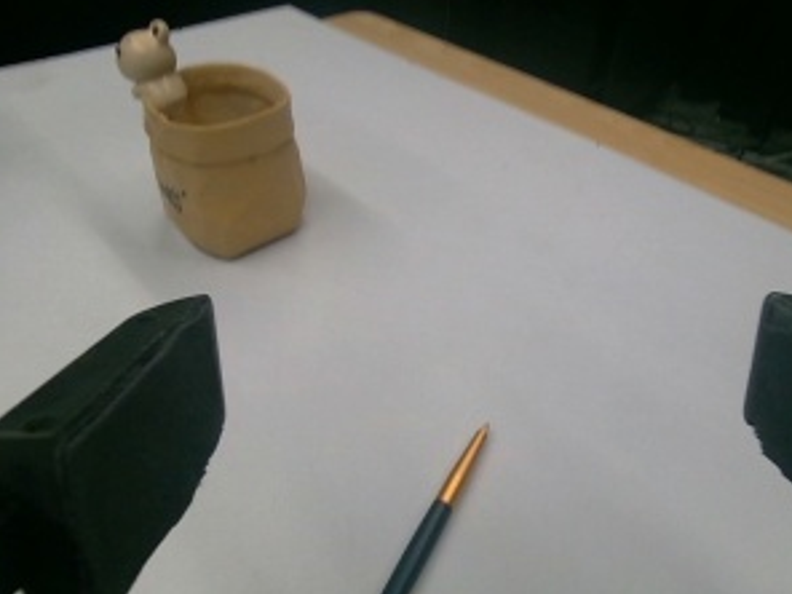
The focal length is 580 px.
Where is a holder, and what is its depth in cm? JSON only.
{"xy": [226, 159], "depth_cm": 27.2}
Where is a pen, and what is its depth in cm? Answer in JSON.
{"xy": [432, 520], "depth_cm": 20.3}
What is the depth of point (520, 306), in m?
0.29
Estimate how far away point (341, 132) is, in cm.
42.5
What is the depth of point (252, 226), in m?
0.30
